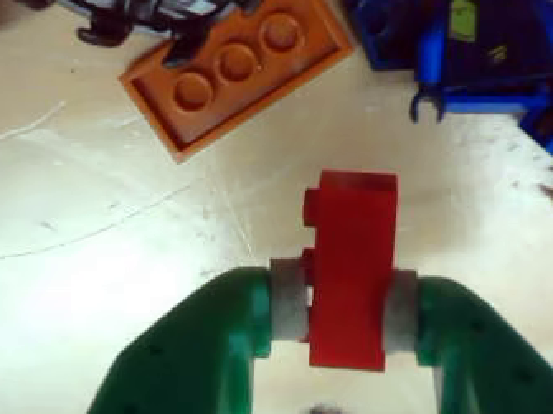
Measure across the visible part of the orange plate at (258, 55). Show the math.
Real size ≈ 5.4 cm
Edges: (147, 119), (326, 4)
Size in pixels = sqrt((326 - 147)^2 + (119 - 4)^2) = 213 px
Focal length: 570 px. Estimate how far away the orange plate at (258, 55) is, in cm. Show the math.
Distance = focal length * real size / size in pixels = 570 * 5.4 / 213 = 14.5 cm
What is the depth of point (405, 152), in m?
0.154
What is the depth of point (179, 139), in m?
0.149
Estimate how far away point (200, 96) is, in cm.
14.7
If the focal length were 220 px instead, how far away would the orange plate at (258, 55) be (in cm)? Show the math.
Distance = focal length * real size / size in pixels = 220 * 5.4 / 213 = 5.6 cm
